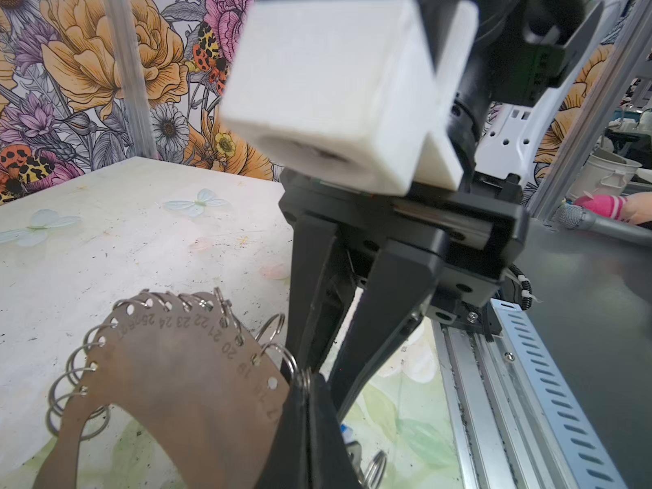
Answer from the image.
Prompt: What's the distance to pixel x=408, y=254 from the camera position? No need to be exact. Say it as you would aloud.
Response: Four inches

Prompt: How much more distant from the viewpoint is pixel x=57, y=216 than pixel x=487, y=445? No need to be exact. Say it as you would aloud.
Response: Seven inches

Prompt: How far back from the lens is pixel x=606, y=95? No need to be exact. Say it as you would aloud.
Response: Twenty inches

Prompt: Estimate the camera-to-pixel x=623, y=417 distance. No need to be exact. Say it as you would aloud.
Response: Eleven inches

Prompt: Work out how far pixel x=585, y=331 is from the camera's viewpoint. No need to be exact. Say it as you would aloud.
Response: Fifteen inches

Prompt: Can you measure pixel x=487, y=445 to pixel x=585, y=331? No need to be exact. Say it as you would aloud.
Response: Nine inches

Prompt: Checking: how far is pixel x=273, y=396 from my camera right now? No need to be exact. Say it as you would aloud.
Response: Four inches

